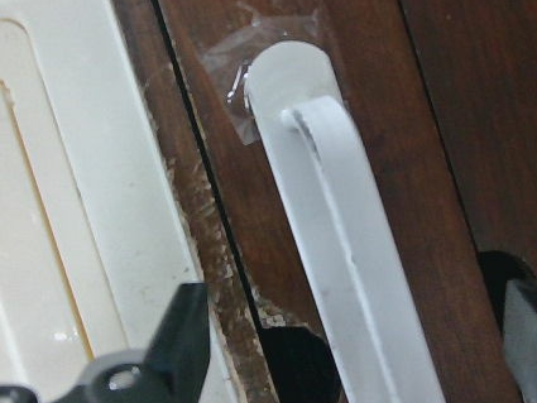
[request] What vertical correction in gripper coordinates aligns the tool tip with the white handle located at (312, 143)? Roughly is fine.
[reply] 0.04 meters up.
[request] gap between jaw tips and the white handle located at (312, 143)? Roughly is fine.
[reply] ~0.04 meters.
